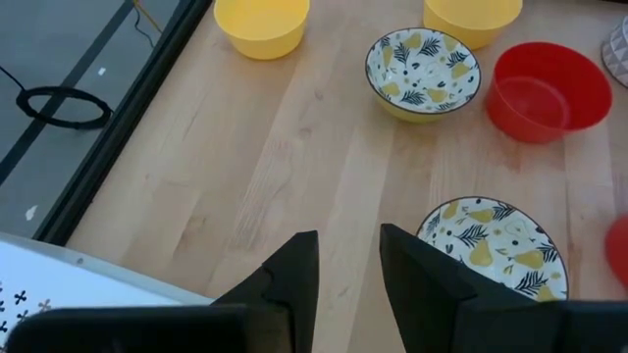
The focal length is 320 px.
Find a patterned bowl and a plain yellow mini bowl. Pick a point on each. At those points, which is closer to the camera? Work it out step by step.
Patterned bowl: pixel (476, 228), depth ~ 30.0 cm
Plain yellow mini bowl: pixel (262, 24), depth ~ 44.0 cm
Compare the depths: 30.0 < 44.0
Closer: patterned bowl
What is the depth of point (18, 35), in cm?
166.9
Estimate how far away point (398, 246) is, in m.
0.086
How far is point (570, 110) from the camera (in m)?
0.367
